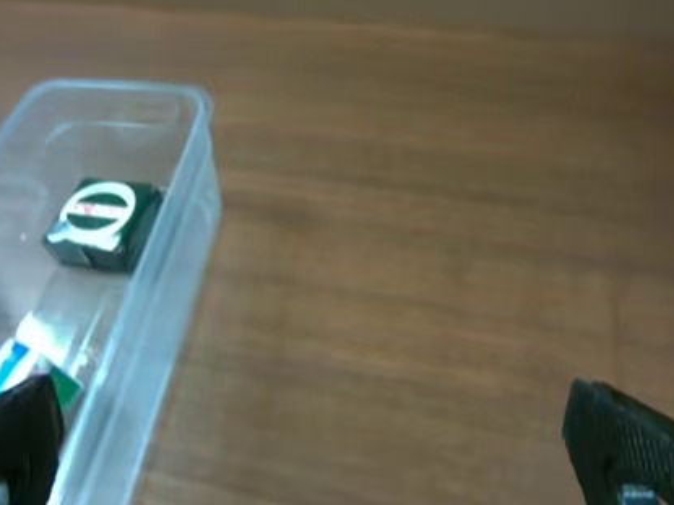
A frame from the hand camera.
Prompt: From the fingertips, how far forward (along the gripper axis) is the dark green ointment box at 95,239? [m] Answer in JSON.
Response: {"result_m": 0.248}

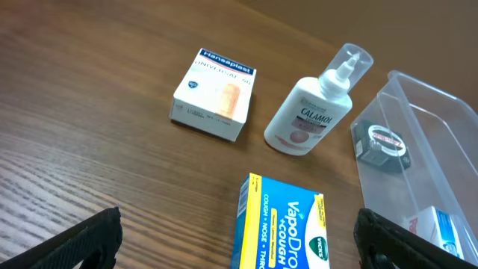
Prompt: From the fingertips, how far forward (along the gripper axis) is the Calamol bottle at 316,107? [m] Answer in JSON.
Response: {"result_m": 0.157}

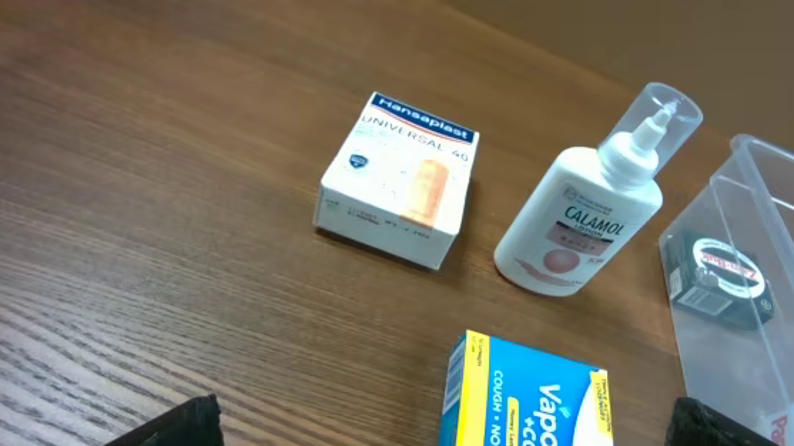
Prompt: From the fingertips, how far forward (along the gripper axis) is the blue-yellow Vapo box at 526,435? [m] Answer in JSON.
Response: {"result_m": 0.078}

